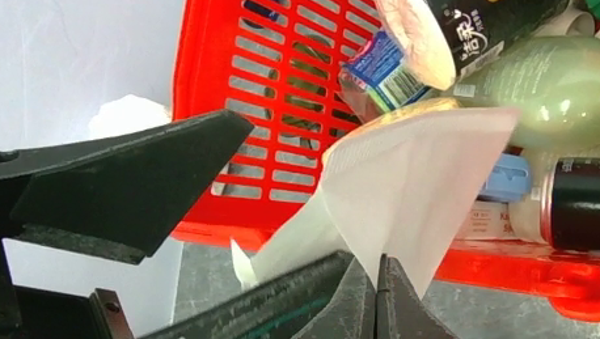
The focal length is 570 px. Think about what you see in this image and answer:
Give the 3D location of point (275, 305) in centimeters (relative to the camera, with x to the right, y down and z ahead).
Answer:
(-0.6, 3.6, 14.9)

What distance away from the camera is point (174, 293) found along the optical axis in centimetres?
89.9

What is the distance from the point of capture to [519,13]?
0.350 m

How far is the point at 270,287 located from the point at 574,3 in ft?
1.225

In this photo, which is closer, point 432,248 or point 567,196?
point 432,248

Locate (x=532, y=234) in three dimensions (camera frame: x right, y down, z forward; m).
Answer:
(0.164, 0.046, 0.378)

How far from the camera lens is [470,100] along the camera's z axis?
1.326 feet

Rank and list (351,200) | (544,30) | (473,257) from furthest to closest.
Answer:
(544,30)
(473,257)
(351,200)

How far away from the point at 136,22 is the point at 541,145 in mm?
676

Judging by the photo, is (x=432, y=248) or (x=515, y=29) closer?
(x=432, y=248)

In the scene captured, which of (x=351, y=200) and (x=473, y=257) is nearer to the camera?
(x=351, y=200)

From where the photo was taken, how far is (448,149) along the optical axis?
0.164m

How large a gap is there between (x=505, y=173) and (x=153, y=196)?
24.6cm

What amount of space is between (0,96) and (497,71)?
2.061ft

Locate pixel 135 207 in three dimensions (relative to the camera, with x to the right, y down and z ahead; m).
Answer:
(-0.060, 0.014, 0.220)

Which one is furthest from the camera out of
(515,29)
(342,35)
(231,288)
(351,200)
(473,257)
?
(231,288)

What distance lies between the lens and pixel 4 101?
2.512 feet

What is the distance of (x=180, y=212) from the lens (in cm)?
23.2

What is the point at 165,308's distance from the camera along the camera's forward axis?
893 mm

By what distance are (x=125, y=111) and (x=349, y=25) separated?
366 mm

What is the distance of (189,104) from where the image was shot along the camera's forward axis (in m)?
0.417

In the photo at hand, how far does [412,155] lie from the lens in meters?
0.160

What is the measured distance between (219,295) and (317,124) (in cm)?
35.2
